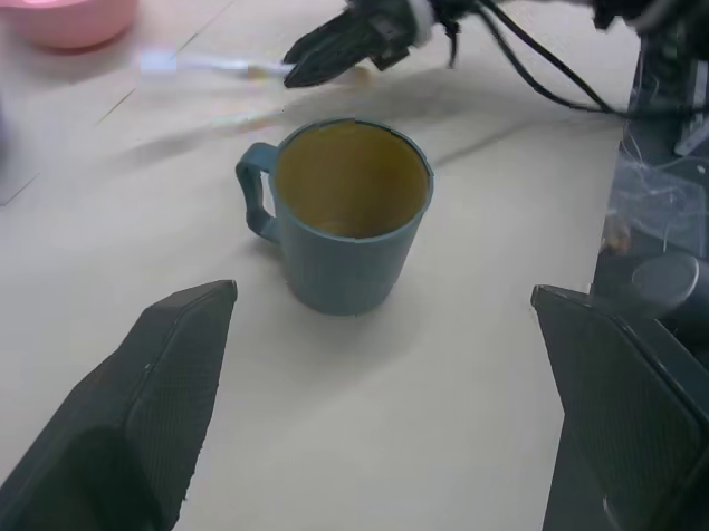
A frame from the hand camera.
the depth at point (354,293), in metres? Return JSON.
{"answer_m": 0.247}
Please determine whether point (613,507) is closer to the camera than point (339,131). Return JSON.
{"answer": true}
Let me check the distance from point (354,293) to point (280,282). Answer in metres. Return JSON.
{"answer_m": 0.063}
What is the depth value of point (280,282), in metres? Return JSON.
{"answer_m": 0.288}
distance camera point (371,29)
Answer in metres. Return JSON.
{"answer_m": 0.301}
